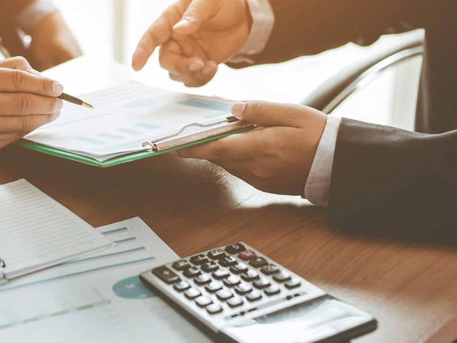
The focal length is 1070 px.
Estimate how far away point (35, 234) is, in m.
1.080
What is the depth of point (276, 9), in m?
1.525
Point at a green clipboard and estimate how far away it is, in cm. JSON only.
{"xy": [137, 155], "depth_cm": 110.0}
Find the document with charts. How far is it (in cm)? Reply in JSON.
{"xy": [132, 124], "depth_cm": 121.0}
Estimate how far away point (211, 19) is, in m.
1.477
